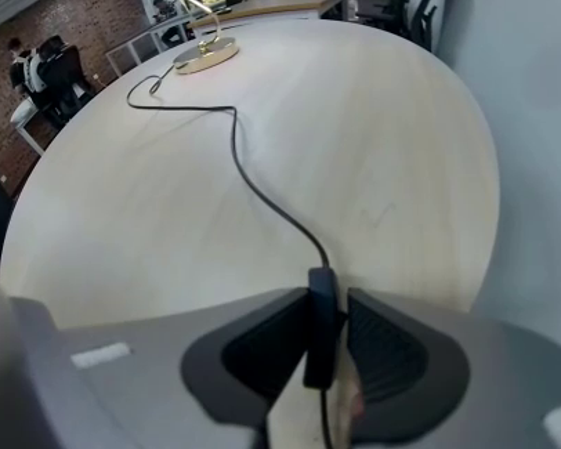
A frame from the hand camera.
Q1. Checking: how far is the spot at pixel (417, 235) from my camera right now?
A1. That's 0.123 m.

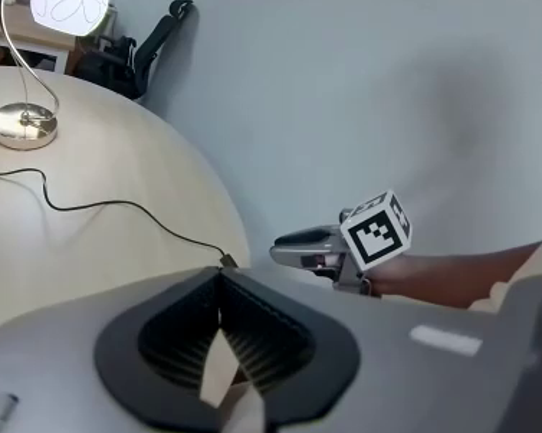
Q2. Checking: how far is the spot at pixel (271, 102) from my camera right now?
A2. That's 0.844 m.

